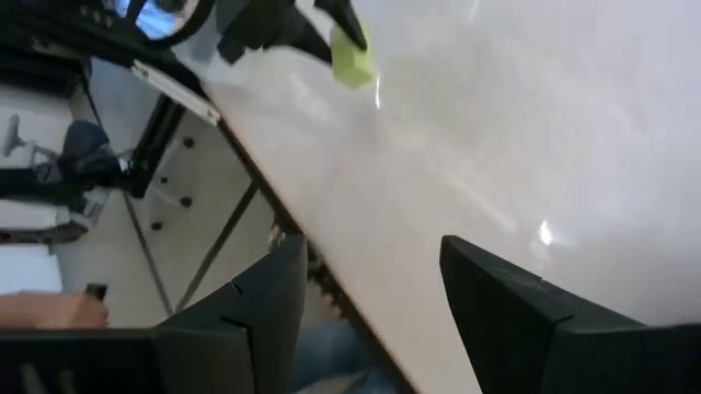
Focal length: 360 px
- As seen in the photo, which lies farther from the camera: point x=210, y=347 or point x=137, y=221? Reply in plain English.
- Of the pair point x=210, y=347 and point x=137, y=221, the one farther out is point x=137, y=221.
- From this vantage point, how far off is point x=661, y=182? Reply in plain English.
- Relative to the camera, point x=661, y=182 sits at a depth of 244 millimeters.
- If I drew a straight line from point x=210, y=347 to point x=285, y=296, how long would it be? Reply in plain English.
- Point x=210, y=347 and point x=285, y=296 are 34 millimeters apart.
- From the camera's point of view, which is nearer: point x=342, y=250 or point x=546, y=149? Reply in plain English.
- Measured from the camera, the closer of point x=342, y=250 and point x=546, y=149 is point x=546, y=149.
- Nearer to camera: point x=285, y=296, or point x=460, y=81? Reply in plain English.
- Of point x=285, y=296 and point x=460, y=81, the lower depth value goes to point x=285, y=296.
